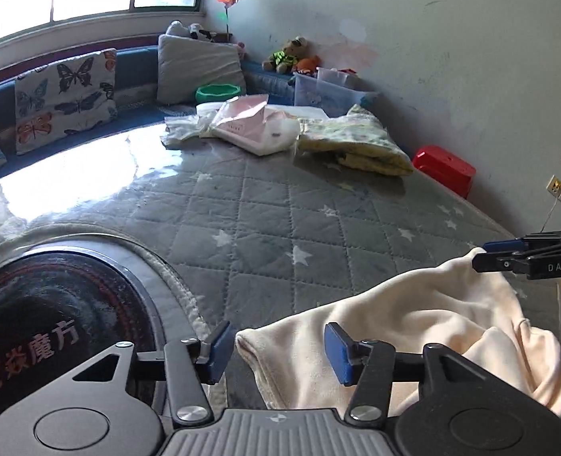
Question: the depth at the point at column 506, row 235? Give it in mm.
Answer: 387 millimeters

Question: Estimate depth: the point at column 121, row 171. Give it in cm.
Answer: 34.0 centimeters

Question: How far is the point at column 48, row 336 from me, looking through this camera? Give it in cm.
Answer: 16.0 centimeters

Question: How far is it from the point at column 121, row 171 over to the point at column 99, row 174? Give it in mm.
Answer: 31 millimeters

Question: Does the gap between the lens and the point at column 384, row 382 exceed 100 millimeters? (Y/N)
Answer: N

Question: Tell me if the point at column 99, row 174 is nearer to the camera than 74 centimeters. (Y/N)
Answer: Y

